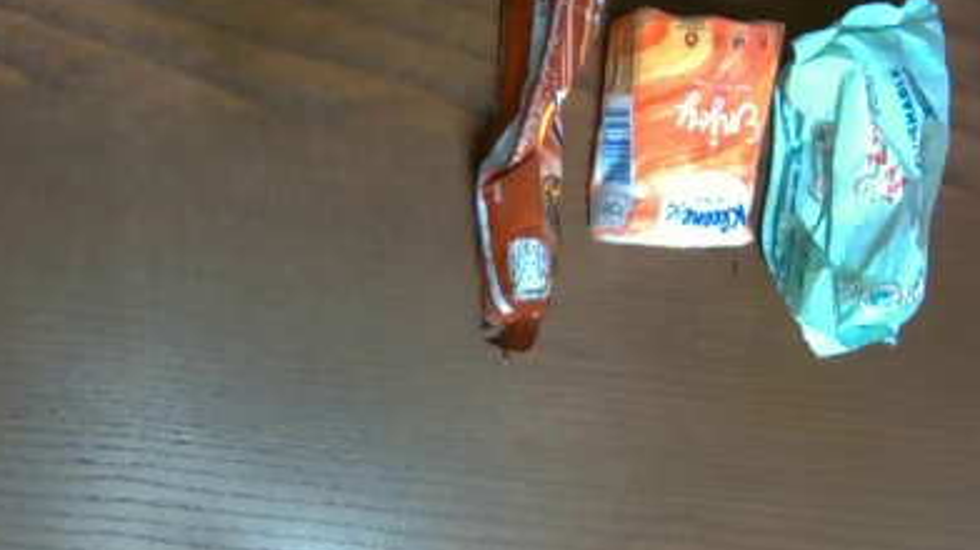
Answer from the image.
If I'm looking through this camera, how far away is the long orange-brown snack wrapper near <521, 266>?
25.4 centimeters
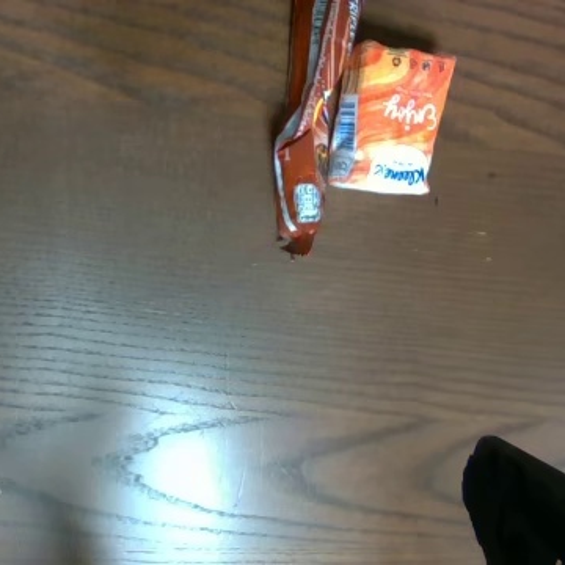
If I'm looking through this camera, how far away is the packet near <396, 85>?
25.7 centimeters
